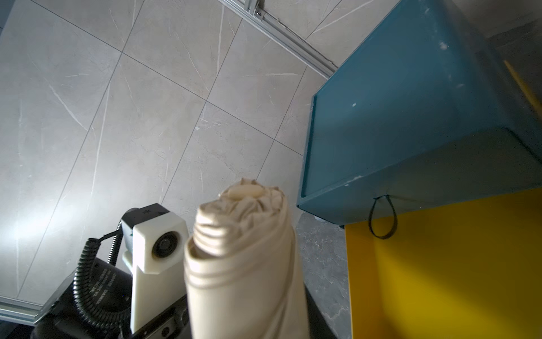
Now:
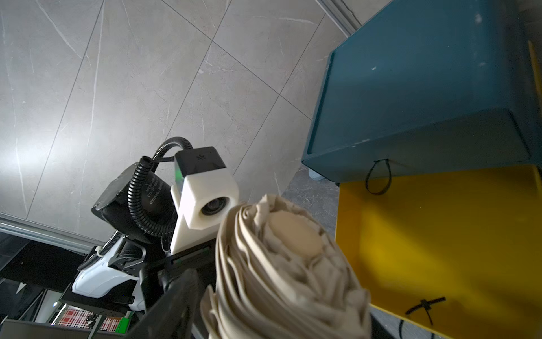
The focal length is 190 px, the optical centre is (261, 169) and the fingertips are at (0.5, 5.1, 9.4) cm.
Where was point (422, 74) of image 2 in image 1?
[403, 103]
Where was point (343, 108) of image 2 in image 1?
[331, 146]
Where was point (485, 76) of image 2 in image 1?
[467, 96]
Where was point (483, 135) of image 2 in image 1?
[487, 157]
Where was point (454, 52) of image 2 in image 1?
[429, 78]
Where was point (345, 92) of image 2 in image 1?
[332, 130]
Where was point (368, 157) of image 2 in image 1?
[367, 195]
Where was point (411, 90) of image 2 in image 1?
[395, 120]
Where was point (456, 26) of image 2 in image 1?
[424, 56]
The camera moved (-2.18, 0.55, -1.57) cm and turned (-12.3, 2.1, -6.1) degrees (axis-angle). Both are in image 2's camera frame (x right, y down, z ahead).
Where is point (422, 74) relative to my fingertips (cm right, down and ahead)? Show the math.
Match in image 1: (403, 103)
Lens distortion: small
With the camera's turn undone = (403, 103) rotated by (12.3, -2.1, 6.1) degrees = (414, 73)
Parallax in x = 414 − 422 = -8 px, too small to triangulate
Depth ≈ 16.9 cm
Right of the camera ≈ 14.4 cm
Down from the camera ≈ -7.9 cm
From the fingertips = (right, down, depth) − fingertips = (14.4, -7.9, 16.9) − (0.5, 5.1, 9.4) = (13.9, -13.0, 7.5) cm
If I closed now, would that point be between the fingertips? no
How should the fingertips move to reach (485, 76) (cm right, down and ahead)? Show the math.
Match in image 1: (467, 96)
Lens distortion: small
With the camera's turn undone = (467, 96) rotated by (12.3, -2.1, 6.1) degrees = (481, 73)
Parallax in x = 481 − 485 = -4 px, too small to triangulate
Depth ≈ 12.8 cm
Right of the camera ≈ 15.1 cm
Down from the camera ≈ -5.9 cm
From the fingertips = (right, down, depth) − fingertips = (15.1, -5.9, 12.8) − (0.5, 5.1, 9.4) = (14.6, -11.0, 3.4) cm
If I closed now, would that point be between the fingertips? no
